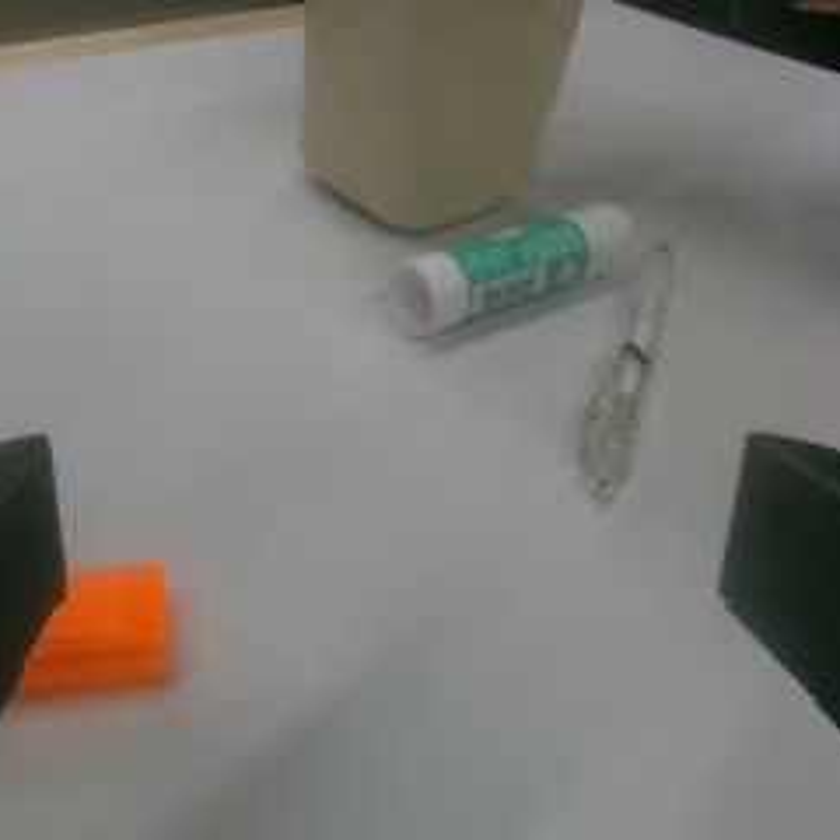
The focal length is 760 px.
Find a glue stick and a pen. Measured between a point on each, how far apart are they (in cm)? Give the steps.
Glue stick: at (516, 267), depth ~ 25.5 cm
Pen: at (610, 425), depth ~ 22.3 cm
Offset in the image plane ~ 5.6 cm
Depth offset = 25.5 - 22.3 = 3.2 cm
Distance = sqrt(offset in the image plane**2 + depth offset**2) = sqrt(5.6**2 + 3.2**2) = 6.4 cm
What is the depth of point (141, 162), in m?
0.335
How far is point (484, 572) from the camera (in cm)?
19.0
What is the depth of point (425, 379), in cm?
24.2
